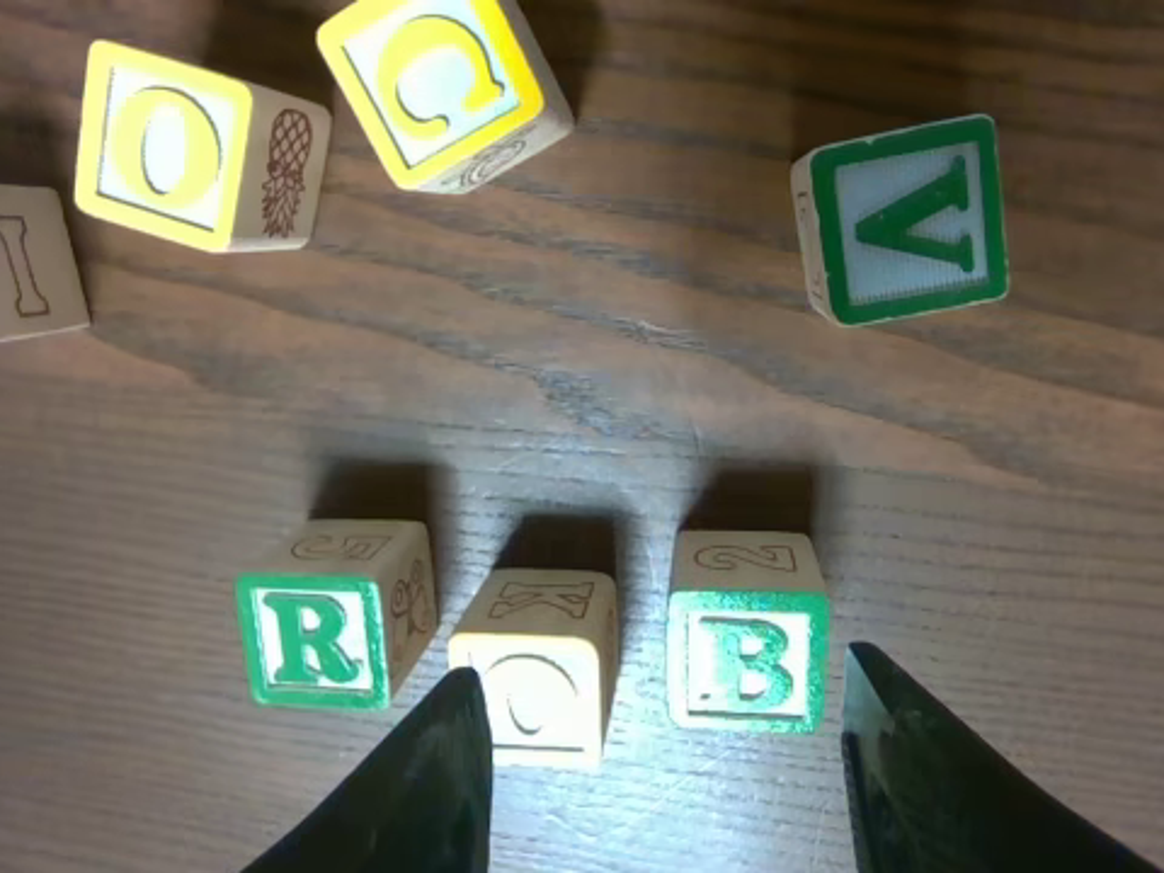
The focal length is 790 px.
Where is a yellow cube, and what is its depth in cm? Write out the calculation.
Position in the image: (200, 144)
Opposite edges: (172, 238), (220, 75)
Apparent size = √((220 - 172)² + (238 - 75)²) = 170 px
True size ≈ 2.9 cm
Distance from the camera = focal length × true size / apparent size = 790 × 2.9 / 170 = 13.5 cm
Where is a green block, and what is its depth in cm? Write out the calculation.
Position in the image: (900, 214)
Opposite edges: (887, 134), (921, 313)
Apparent size = √((921 - 887)² + (313 - 134)²) = 182 px
True size ≈ 2.9 cm
Distance from the camera = focal length × true size / apparent size = 790 × 2.9 / 182 = 12.6 cm
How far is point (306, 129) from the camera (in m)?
0.152
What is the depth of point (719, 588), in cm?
14.5
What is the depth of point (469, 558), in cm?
18.3
